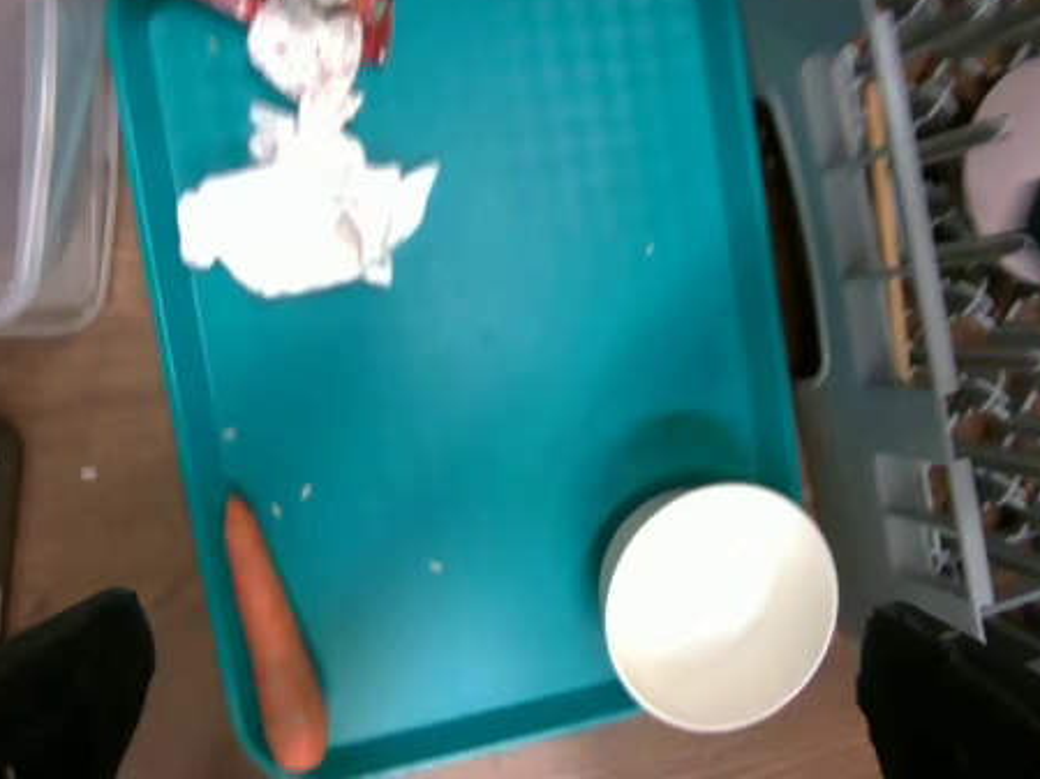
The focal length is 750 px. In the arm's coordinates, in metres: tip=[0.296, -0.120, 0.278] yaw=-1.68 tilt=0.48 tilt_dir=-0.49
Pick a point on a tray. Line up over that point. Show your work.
Tray: at (442, 419)
Spot straight below the gripper: (397, 424)
Error right in the picture ≈ 0.022 m
Error up in the picture ≈ 0.002 m
Picture right, in the arm's axes = (cos(yaw), sin(yaw)) = (cos(-1.68), sin(-1.68)) = (-0.109, -0.994)
Picture up, in the arm's axes = (-sin(yaw), cos(yaw)) = (0.994, -0.109)
Move = error right · picture right + error up · picture up = 0.022 · (-0.109, -0.994) + 0.002 · (0.994, -0.109) = (0.000, -0.022) m
Target = tip + move = (0.296, -0.120) + (0.000, -0.022) = (0.296, -0.142) m
Distance to move = √(0.000² + (-0.022)²) = 0.022 m
Lined up before moving (within 0.02 m)? 0.022 ≥ 0.02, so no
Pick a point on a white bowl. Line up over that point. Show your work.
White bowl: at (719, 592)
Spot straight below the gripper: (397, 424)
Error right in the picture ≈ 0.151 m
Error up in the picture ≈ -0.077 m
Picture right, in the arm's axes = (cos(yaw), sin(yaw)) = (cos(-1.68), sin(-1.68)) = (-0.109, -0.994)
Picture up, in the arm's axes = (-sin(yaw), cos(yaw)) = (0.994, -0.109)
Move = error right · picture right + error up · picture up = 0.151 · (-0.109, -0.994) + (-0.077) · (0.994, -0.109) = (-0.093, -0.142) m
Target = tip + move = (0.296, -0.120) + (-0.093, -0.142) = (0.203, -0.262) m
Distance to move = √((-0.093)² + (-0.142)²) = 0.170 m
Lined up before moving (within 0.02 m)? 0.170 ≥ 0.02, so no
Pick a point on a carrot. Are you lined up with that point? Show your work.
Carrot: at (292, 706)
Spot straight below the gripper: (397, 424)
Error right in the picture ≈ -0.047 m
Error up in the picture ≈ -0.127 m
Picture right, in the arm's axes = (cos(yaw), sin(yaw)) = (cos(-1.68), sin(-1.68)) = (-0.109, -0.994)
Picture up, in the arm's axes = (-sin(yaw), cos(yaw)) = (0.994, -0.109)
Move = error right · picture right + error up · picture up = -0.047 · (-0.109, -0.994) + (-0.127) · (0.994, -0.109) = (-0.121, 0.061) m
Target = tip + move = (0.296, -0.120) + (-0.121, 0.061) = (0.175, -0.059) m
Distance to move = √((-0.121)² + 0.061²) = 0.136 m
Lined up (within 0.02 m)? 0.136 ≥ 0.02, so no
